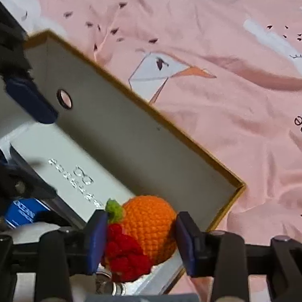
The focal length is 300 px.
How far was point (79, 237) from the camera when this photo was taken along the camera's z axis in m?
0.105

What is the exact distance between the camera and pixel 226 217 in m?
0.290

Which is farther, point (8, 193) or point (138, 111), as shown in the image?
point (138, 111)

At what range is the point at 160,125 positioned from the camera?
22.7 centimetres

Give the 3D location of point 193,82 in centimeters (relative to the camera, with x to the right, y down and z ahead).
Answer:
(5.7, -9.3, 40.2)

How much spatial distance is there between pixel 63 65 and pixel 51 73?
0.027 m

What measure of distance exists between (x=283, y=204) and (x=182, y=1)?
17.05 inches

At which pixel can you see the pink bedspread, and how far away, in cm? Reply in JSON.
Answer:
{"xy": [288, 117], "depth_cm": 43.1}

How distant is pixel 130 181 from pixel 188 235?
0.601ft

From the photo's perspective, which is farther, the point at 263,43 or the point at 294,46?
the point at 294,46

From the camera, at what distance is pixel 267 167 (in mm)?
354

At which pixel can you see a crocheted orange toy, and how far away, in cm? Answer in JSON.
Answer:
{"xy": [151, 226], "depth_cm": 14.2}

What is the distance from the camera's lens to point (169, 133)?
226mm

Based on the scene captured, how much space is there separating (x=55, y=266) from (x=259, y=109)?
1.291ft

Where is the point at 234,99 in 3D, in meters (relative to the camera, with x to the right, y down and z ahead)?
(0.116, -0.071, 0.405)

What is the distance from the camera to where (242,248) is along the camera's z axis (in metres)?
0.088

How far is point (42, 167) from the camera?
0.269 metres

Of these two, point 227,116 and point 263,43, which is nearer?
point 227,116

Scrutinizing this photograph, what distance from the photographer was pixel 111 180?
28.3 cm
